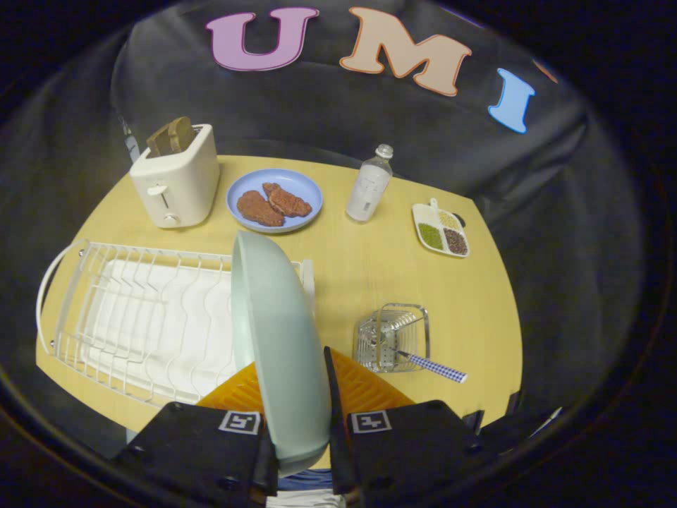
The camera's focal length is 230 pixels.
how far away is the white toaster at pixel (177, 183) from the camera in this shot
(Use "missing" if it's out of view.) Roughly 30.5 cm.
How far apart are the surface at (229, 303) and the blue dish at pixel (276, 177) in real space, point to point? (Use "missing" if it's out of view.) Roughly 36.3 cm.
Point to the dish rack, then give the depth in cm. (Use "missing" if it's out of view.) (135, 318), 26.2 cm
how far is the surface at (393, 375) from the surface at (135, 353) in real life Roughly 43.0 cm.
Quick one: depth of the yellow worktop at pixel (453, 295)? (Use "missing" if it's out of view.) Roughly 44.4 cm.
